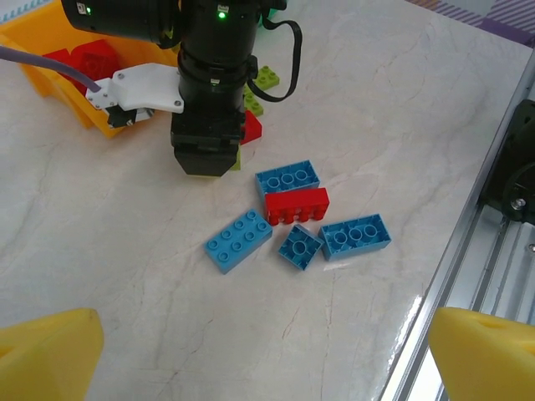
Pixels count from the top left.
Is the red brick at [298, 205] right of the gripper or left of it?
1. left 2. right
2.

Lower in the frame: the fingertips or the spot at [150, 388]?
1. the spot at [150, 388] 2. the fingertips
1.

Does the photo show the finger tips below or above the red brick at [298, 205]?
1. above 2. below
2.

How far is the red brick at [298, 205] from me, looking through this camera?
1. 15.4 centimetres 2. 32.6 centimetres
2.

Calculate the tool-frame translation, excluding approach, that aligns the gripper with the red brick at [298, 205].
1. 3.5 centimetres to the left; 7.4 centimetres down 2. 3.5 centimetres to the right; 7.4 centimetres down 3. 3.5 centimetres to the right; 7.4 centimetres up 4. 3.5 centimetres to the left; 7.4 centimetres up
2.

